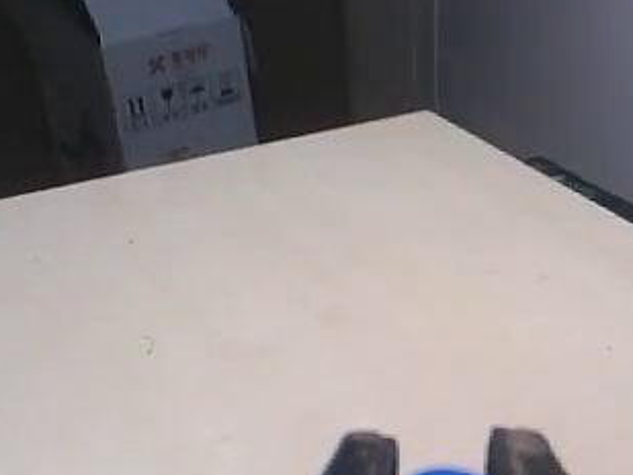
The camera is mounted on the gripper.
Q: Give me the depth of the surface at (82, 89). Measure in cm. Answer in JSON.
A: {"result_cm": 153.2}
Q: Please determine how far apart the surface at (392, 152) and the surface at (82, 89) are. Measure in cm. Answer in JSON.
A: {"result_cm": 87.2}
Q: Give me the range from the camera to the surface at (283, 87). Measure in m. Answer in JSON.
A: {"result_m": 1.718}
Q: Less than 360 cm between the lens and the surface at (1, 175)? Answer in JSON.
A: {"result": true}
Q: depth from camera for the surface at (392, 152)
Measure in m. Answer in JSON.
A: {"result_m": 0.769}
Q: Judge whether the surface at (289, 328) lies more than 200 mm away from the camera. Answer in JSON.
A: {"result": true}
